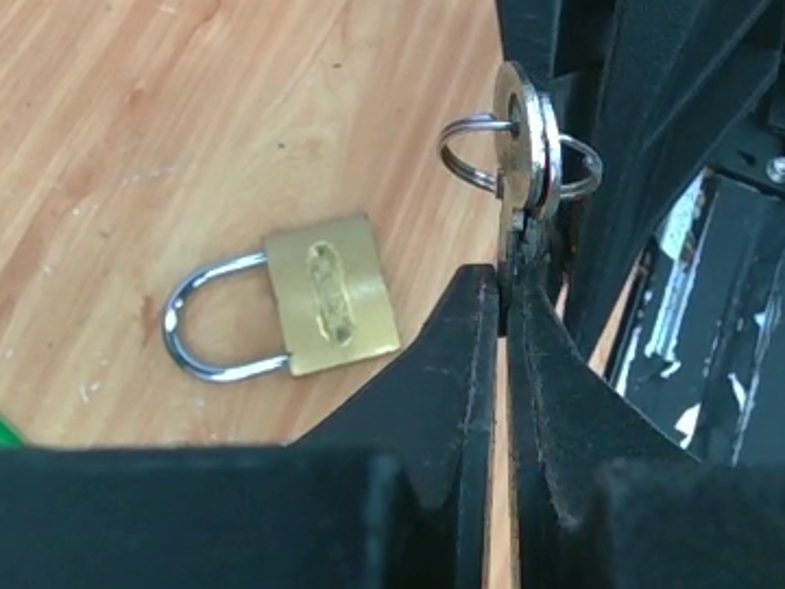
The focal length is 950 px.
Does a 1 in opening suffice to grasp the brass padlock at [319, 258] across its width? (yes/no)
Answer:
no
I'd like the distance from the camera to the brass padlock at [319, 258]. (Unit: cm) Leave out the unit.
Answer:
42.7
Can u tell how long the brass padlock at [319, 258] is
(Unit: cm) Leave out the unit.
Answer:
10.1
